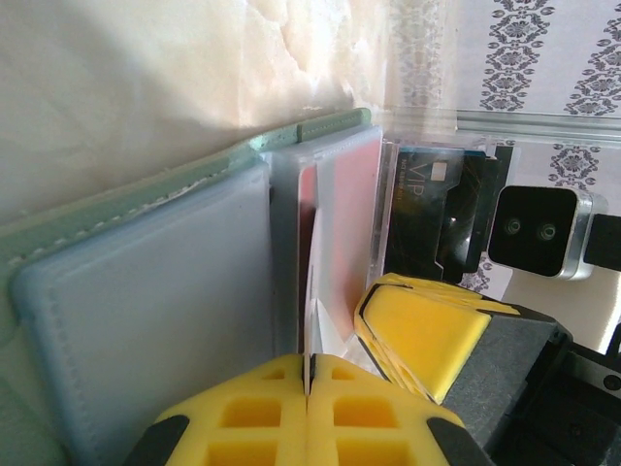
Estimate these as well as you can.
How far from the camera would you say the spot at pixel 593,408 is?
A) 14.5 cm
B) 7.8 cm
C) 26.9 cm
A
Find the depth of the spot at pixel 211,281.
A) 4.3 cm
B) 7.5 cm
B
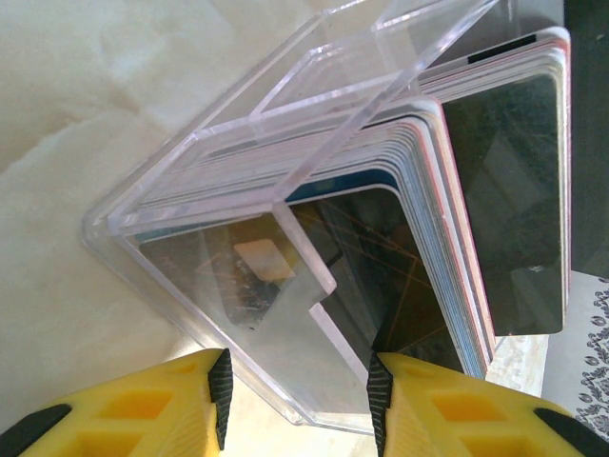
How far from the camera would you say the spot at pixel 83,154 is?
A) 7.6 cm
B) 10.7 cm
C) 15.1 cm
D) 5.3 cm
A
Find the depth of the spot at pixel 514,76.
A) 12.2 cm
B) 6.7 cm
B
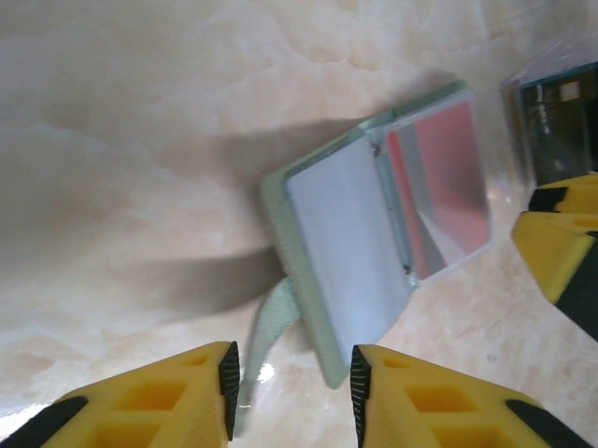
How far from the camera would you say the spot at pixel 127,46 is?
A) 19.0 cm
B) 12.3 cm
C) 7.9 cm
B
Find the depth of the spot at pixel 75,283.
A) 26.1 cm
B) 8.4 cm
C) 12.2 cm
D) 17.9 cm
C
